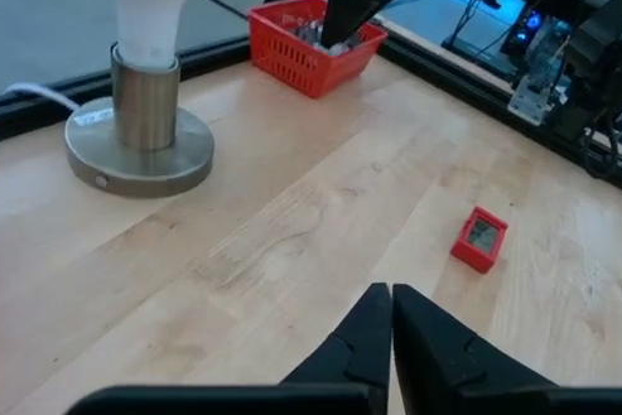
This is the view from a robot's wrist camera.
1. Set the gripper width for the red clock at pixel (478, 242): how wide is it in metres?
0.034
